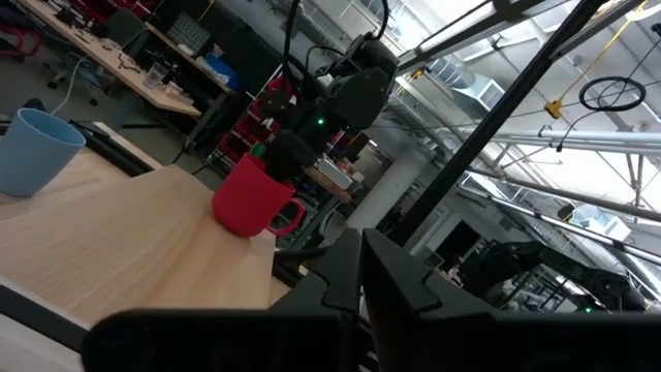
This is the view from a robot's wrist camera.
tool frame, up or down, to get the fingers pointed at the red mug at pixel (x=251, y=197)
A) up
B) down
B
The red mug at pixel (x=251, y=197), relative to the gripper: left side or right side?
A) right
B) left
B
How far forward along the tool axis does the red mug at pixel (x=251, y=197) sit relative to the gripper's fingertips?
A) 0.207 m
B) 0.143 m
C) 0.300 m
C
